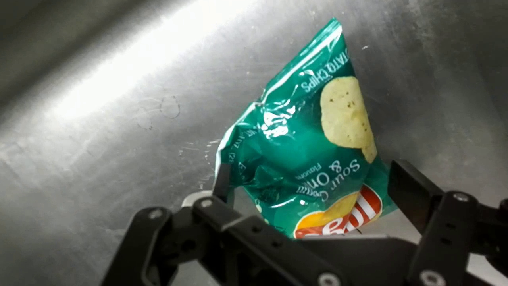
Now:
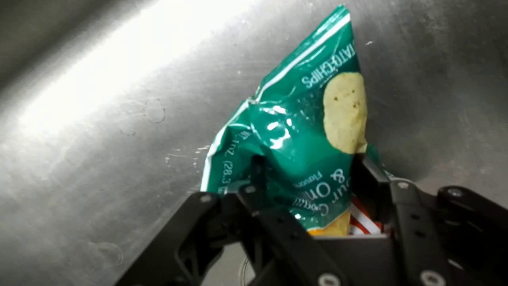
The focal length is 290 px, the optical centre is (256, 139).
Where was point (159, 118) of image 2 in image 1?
[174, 114]
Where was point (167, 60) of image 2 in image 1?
[183, 62]
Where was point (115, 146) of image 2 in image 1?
[133, 140]
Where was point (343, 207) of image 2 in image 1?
[342, 193]
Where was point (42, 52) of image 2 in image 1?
[68, 53]
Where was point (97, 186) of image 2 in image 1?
[116, 176]
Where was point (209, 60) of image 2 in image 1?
[221, 62]
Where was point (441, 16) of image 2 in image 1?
[428, 24]
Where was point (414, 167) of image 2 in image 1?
[405, 159]
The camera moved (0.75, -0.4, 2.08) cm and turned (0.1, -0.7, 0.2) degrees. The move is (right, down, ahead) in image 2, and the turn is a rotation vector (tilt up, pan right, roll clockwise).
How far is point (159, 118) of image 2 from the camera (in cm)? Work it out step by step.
Match in image 1: (174, 114)
Lens distortion: small
Without the rotation = (174, 114) rotated by (-0.1, 0.7, -0.2) degrees = (178, 115)
Parallax in x = 178 - 159 = 19 px
Pixels from centre = 178 - 256 = -78 px
Depth = (focal length × move right - pixels from centre × move ahead) / parallax = (290 × 0.75 - (-78) × 2.08) / 19 = (217.5 - (-162.24)) / 19 = 379.74 / 19 = 20.0 cm
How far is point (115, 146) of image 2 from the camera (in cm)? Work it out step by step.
Match in image 1: (133, 140)
Lens distortion: small
Without the rotation = (133, 140) rotated by (-0.1, 0.7, -0.2) degrees = (137, 141)
Parallax in x = 137 - 115 = 22 px
Pixels from centre = 137 - 256 = -119 px
Depth = (focal length × move right - pixels from centre × move ahead) / parallax = (290 × 0.75 - (-119) × 2.08) / 22 = (217.5 - (-247.52)) / 22 = 465.02 / 22 = 21.1 cm
